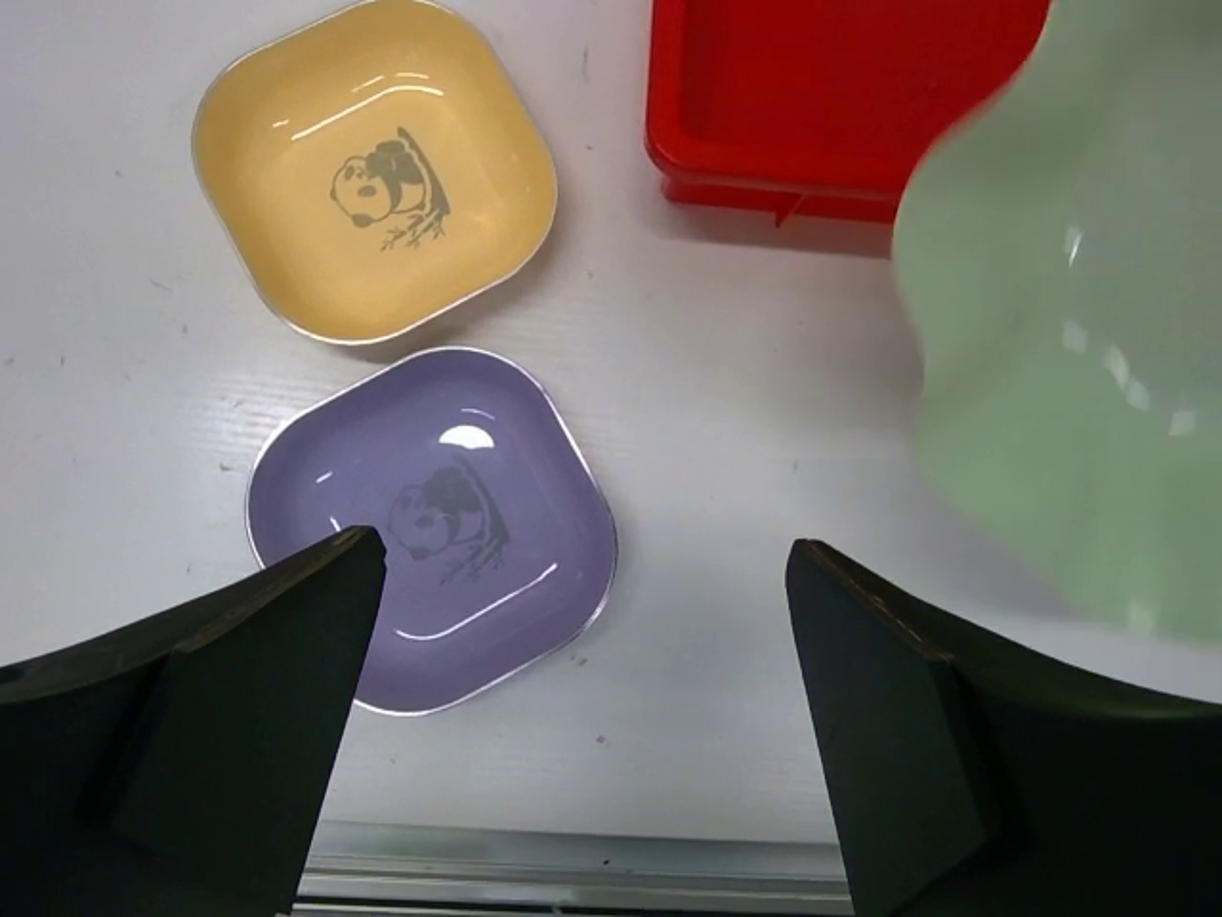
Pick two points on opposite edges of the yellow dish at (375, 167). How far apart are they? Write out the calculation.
Real size ≈ 14.3 cm
Edges: (234, 241), (516, 94)
Size in pixels = √((516 − 234)² + (241 − 94)²) = 318 px
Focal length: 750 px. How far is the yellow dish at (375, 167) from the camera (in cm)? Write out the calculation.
Depth = focal length × real size ÷ size in pixels = 750 × 14.3 ÷ 318 = 33.7 cm
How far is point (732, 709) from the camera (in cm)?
36.6
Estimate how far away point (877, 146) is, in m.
0.39
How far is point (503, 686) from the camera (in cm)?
35.7
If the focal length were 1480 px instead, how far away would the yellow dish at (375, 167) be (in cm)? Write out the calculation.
Depth = focal length × real size ÷ size in pixels = 1480 × 14.3 ÷ 318 = 66.6 cm
